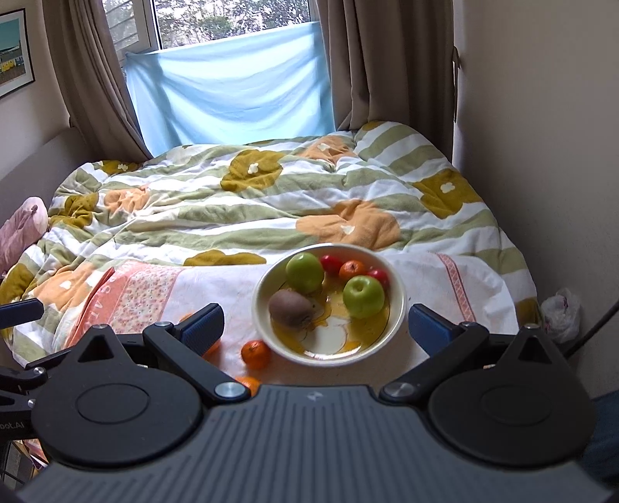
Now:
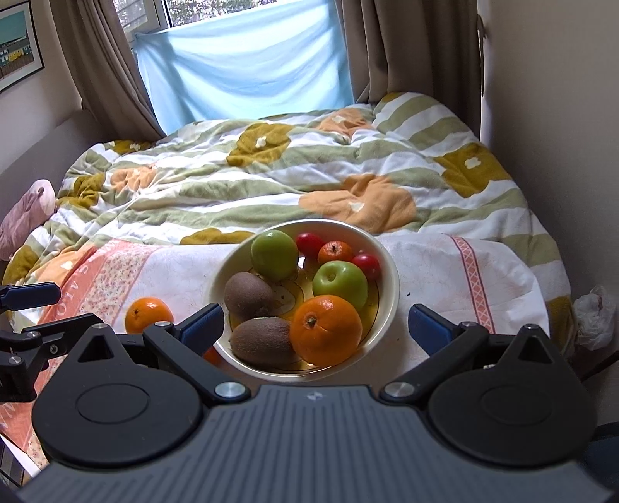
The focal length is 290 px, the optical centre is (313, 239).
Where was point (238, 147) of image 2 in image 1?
[231, 172]
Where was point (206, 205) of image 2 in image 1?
[205, 228]
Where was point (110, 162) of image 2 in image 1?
[100, 182]
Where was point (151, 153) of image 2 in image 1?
[140, 174]
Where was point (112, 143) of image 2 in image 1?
[101, 163]
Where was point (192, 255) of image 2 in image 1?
[222, 275]
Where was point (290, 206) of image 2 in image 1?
[288, 229]
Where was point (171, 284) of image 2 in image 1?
[207, 300]
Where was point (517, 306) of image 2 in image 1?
[490, 303]
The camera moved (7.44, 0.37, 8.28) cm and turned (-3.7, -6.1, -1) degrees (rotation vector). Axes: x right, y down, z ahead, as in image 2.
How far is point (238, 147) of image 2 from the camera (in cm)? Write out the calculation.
Match in image 1: (231, 172)
Lens distortion: small
Without the rotation = (231, 172) rotated by (3.7, 6.1, 1) degrees = (264, 153)
Disparity in x = 264 - 238 = 26 px
Pixels from centre = 264 - 313 = -49 px
Depth = (focal length * move right - pixels from centre * move ahead) / disparity = (290 * 7.44 - (-49) * 8.28) / 26 = (2157.6 - (-405.72)) / 26 = 2563.32 / 26 = 98.6 cm
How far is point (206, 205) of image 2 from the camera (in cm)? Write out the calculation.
Match in image 1: (205, 228)
Lens distortion: small
Without the rotation = (205, 228) rotated by (3.7, 6.1, 1) degrees = (239, 208)
Disparity in x = 239 - 206 = 33 px
Pixels from centre = 239 - 313 = -74 px
Depth = (focal length * move right - pixels from centre * move ahead) / disparity = (290 * 7.44 - (-74) * 8.28) / 33 = (2157.6 - (-612.72)) / 33 = 2770.32 / 33 = 83.9 cm
